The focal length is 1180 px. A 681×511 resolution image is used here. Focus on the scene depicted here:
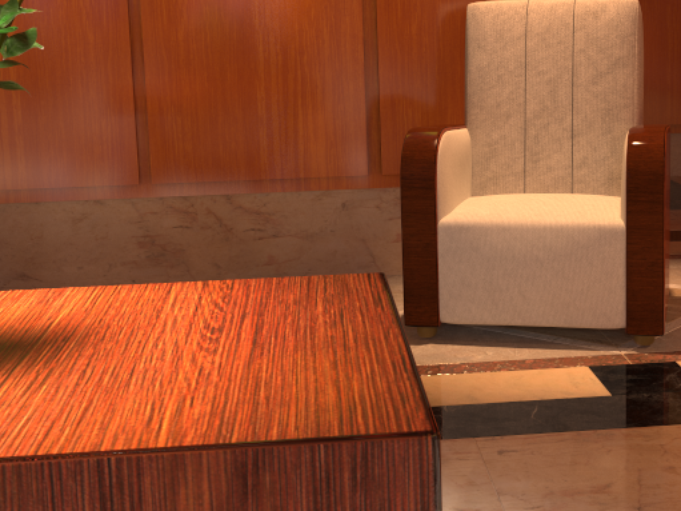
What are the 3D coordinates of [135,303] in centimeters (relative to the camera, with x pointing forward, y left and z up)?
(169, 29, -7)

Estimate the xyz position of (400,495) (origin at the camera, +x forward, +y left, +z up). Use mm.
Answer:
(1131, -58, -227)

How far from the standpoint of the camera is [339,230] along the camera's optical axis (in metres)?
4.24

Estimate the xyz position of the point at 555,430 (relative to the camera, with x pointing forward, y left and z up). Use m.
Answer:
(2.64, -0.48, -0.39)

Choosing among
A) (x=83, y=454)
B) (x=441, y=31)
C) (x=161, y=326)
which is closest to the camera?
(x=83, y=454)

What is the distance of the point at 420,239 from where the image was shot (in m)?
3.33

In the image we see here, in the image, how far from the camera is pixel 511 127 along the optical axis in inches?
142

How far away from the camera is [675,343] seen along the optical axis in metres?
3.26

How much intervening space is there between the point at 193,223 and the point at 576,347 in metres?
1.56

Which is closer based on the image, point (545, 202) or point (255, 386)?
point (255, 386)

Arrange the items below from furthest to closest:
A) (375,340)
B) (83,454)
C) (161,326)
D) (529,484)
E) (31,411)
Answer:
(529,484) > (161,326) > (375,340) > (31,411) > (83,454)

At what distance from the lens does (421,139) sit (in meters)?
3.34

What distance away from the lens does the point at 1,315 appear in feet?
5.43

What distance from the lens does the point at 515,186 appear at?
11.9 feet

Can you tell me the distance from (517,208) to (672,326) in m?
0.60

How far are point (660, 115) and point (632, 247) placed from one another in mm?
3421

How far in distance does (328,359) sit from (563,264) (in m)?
1.95

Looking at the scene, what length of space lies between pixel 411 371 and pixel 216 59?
2.91 meters

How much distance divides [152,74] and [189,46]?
0.16 m

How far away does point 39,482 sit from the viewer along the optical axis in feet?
3.66

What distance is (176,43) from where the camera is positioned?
4058mm

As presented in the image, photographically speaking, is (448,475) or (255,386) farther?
(448,475)

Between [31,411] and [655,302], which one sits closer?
[31,411]
